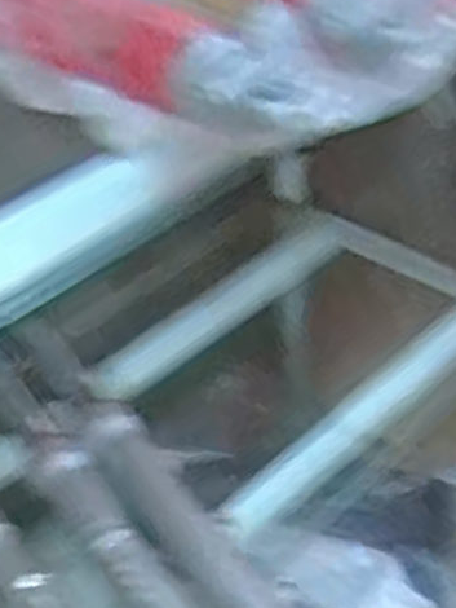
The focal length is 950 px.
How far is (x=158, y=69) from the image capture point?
20.94 inches

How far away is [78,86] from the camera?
0.55m

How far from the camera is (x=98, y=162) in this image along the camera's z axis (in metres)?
0.53

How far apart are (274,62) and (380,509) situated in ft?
2.02

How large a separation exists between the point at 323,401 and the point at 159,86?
26.92 inches

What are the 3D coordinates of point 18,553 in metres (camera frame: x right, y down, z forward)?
(-0.164, 0.195, 0.732)

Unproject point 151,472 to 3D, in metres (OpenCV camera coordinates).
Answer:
(-0.062, 0.137, 0.762)

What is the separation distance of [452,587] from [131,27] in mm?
713

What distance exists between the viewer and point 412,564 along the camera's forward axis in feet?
3.31

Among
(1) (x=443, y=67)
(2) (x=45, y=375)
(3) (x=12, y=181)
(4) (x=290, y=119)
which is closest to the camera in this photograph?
(4) (x=290, y=119)

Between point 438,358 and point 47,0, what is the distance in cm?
62.2

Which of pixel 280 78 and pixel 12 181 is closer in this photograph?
pixel 280 78

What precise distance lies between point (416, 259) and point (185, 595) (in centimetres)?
50.7

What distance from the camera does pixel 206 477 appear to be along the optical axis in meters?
1.02

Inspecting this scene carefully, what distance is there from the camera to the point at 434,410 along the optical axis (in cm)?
107.5

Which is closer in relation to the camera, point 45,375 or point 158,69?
point 158,69

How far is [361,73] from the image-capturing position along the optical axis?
0.53 m

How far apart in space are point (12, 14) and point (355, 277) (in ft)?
1.91

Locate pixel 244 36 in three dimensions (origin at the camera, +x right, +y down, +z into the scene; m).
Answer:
(0.010, -0.146, 0.544)

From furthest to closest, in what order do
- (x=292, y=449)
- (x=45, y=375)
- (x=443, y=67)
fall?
(x=292, y=449), (x=45, y=375), (x=443, y=67)

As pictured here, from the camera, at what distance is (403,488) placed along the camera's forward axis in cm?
101.0

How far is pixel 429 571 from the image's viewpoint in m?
1.01

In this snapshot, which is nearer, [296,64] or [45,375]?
[296,64]
